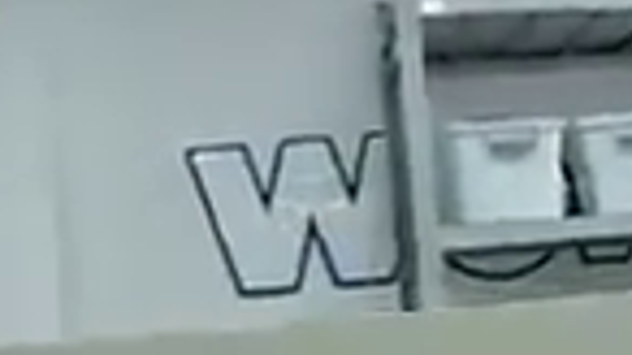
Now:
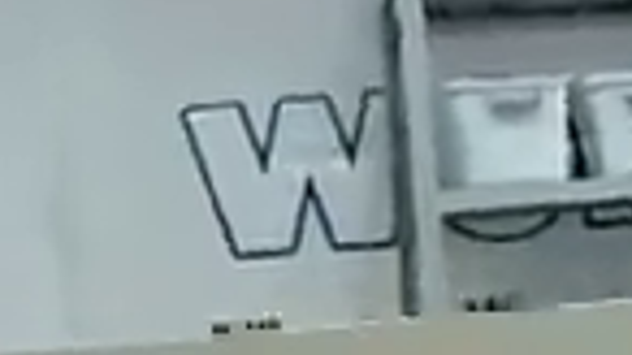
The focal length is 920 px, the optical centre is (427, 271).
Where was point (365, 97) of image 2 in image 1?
[366, 139]
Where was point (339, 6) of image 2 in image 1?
[338, 50]
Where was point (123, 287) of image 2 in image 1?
[129, 323]
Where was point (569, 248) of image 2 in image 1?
[562, 285]
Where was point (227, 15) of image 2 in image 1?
[230, 58]
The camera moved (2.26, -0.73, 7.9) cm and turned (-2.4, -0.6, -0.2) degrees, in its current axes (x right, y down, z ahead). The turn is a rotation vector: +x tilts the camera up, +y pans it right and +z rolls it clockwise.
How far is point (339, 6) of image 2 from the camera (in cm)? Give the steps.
In image 1: (338, 50)
Lens distortion: too large to triangulate
Estimated depth ≈ 260.5 cm
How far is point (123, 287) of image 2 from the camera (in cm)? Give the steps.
In image 1: (129, 323)
Lens distortion: too large to triangulate
Estimated depth ≈ 251.2 cm
